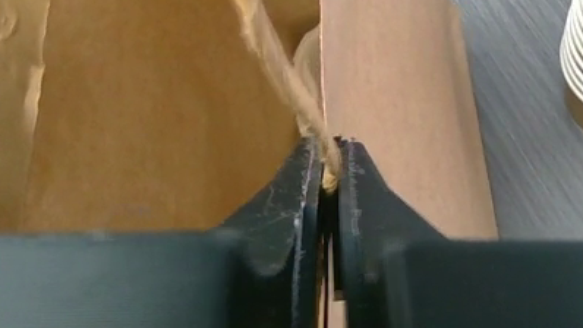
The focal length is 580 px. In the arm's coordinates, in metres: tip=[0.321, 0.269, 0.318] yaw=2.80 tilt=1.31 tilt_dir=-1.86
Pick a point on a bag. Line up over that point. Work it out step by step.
Bag: at (79, 87)
Going straight down, the gripper lands at: (425, 281)
Offset right in the picture ≈ -0.127 m
Offset up in the picture ≈ 0.058 m
Picture right, in the arm's axes = (cos(yaw), sin(yaw)) = (cos(2.80), sin(2.80)) = (-0.942, 0.335)
Picture up, in the arm's axes = (-sin(yaw), cos(yaw)) = (-0.335, -0.942)
Move = offset right × picture right + offset up × picture up = -0.127 × (-0.942, 0.335) + 0.058 × (-0.335, -0.942) = (0.100, -0.097) m
Goal = tip + move = (0.321, 0.269) + (0.100, -0.097) = (0.421, 0.172) m
Length of the move = √(0.100² + (-0.097)²) = 0.139 m
Lined up before the move (within 0.02 m)? 0.139 ≥ 0.02, so no
